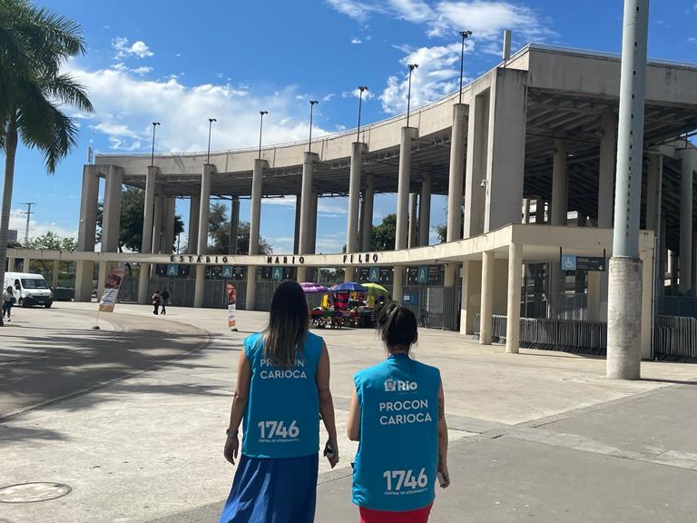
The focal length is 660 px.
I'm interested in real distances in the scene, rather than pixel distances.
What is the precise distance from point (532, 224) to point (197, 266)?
40.6 m

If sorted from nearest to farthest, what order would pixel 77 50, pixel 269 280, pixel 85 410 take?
pixel 85 410 → pixel 77 50 → pixel 269 280

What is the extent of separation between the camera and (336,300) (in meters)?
34.2

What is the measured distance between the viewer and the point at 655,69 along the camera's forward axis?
29569 mm

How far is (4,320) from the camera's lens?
97.1 ft

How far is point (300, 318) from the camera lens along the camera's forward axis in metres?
3.56

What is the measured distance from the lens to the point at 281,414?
3470 millimetres

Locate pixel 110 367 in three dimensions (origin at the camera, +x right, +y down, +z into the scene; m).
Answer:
(-5.24, 2.33, 14.86)

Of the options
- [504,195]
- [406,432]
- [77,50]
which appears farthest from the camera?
[504,195]

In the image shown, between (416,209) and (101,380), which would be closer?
(101,380)

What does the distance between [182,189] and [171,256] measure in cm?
1031

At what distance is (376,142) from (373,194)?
30.1 feet

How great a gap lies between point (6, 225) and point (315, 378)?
2389cm

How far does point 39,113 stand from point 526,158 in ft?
104

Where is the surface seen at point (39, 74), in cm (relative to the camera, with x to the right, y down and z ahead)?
(-1072, -651, 2353)

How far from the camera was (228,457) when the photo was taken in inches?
143

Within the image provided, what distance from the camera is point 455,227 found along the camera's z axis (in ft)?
114

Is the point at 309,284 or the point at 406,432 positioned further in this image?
the point at 309,284

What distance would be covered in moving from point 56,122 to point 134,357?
11520mm

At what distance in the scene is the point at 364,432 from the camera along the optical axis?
3088 millimetres

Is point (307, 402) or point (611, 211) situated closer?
point (307, 402)

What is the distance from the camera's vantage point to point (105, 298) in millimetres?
26937

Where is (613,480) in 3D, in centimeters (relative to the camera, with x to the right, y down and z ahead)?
(255, 212, 626)
